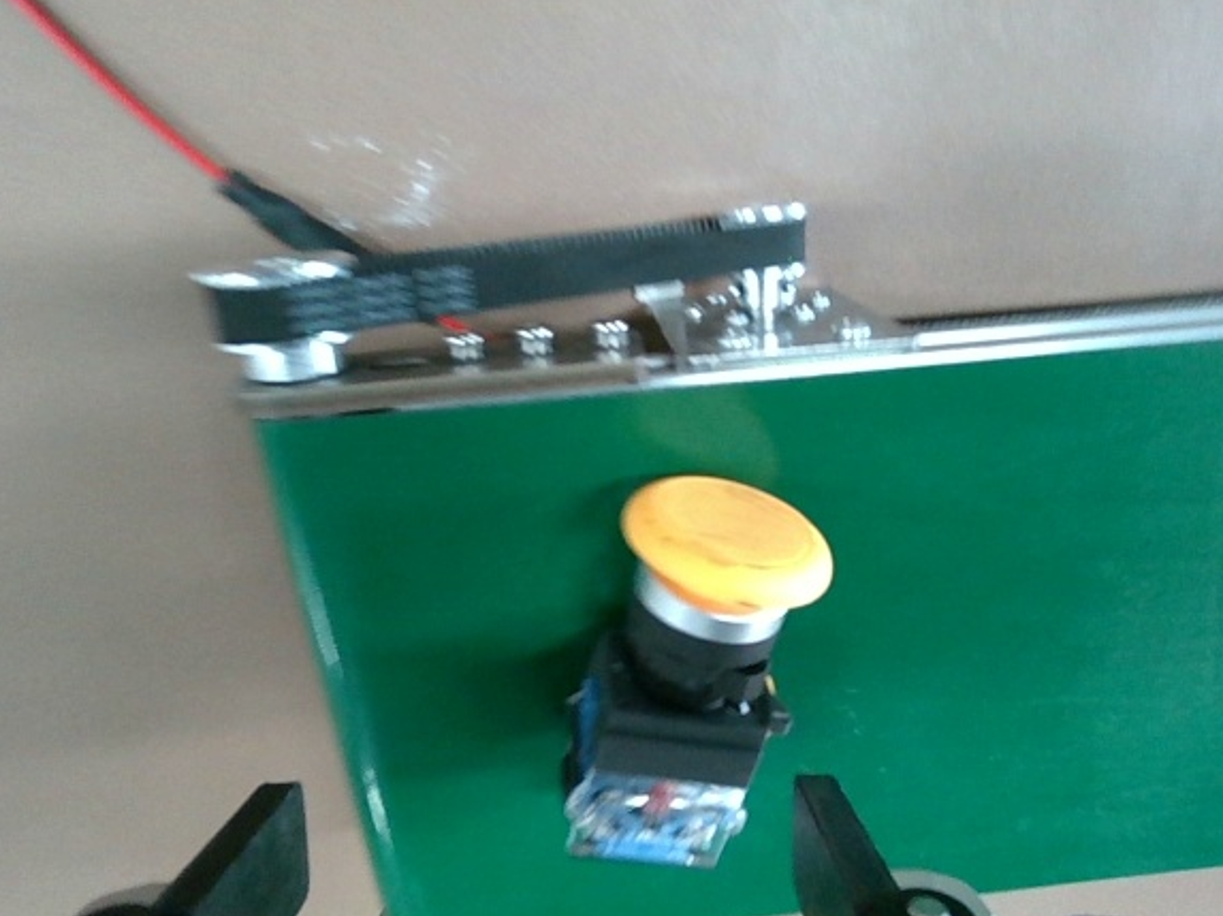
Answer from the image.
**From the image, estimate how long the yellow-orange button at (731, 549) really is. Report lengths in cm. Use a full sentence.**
The overall length of the yellow-orange button at (731, 549) works out to 4.2 centimetres.

